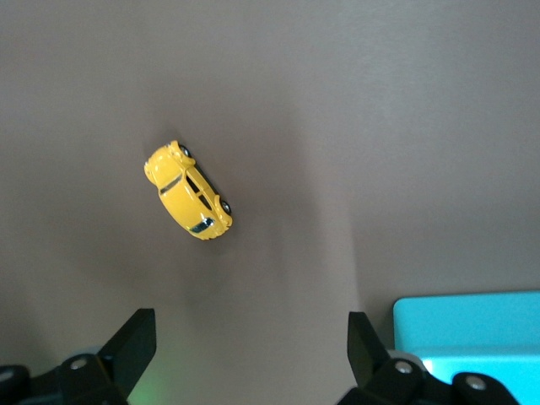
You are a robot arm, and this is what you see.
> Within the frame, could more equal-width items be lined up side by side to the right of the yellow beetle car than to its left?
yes
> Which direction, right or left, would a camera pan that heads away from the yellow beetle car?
right
